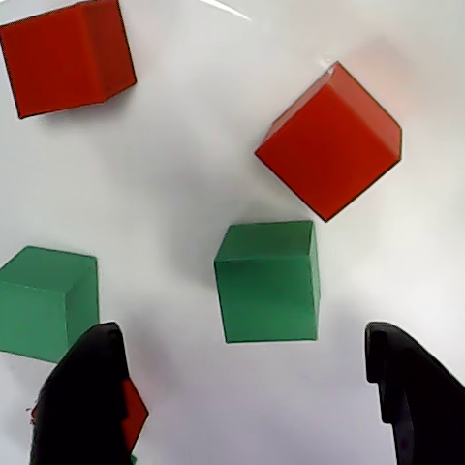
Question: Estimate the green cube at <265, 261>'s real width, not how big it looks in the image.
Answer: Looks like 0.8 inches.

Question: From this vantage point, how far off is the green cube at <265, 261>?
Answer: That's 4.3 inches.

